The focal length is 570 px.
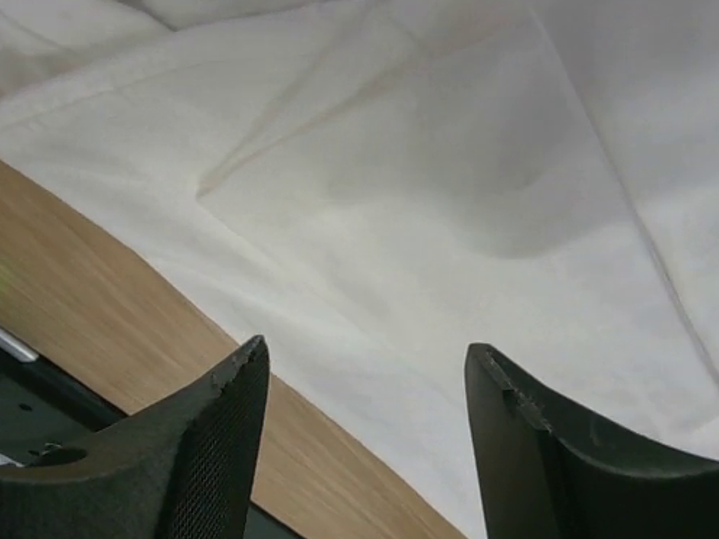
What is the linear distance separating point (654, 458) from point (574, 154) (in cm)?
10.9

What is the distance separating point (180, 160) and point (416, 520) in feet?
0.95

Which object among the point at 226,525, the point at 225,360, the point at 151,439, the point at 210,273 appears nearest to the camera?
the point at 151,439

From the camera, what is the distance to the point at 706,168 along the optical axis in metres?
0.16

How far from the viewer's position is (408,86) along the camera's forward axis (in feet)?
0.50

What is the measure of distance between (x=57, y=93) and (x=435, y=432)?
0.704 ft

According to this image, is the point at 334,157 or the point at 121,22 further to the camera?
the point at 334,157

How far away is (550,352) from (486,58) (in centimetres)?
12.8

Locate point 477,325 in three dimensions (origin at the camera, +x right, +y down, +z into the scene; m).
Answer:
(0.046, 0.022, 0.218)

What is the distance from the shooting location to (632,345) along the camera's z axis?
0.22 metres

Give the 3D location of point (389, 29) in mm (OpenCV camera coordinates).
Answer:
(7, -59, 141)

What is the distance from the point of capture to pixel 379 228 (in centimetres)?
18.8

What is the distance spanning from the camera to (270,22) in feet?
0.47

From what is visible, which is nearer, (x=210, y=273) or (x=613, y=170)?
(x=613, y=170)

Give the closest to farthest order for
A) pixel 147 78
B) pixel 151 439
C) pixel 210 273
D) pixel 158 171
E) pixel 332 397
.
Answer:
pixel 151 439, pixel 147 78, pixel 158 171, pixel 210 273, pixel 332 397

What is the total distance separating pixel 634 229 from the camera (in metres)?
0.18

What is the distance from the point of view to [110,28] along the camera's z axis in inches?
5.87

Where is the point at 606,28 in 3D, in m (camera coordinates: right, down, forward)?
(0.059, -0.058, 0.135)

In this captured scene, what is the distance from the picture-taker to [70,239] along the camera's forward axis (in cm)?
20.9

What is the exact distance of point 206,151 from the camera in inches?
6.83

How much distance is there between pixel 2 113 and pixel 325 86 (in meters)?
0.09

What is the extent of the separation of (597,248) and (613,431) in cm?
11.0

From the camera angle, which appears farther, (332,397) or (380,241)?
(332,397)
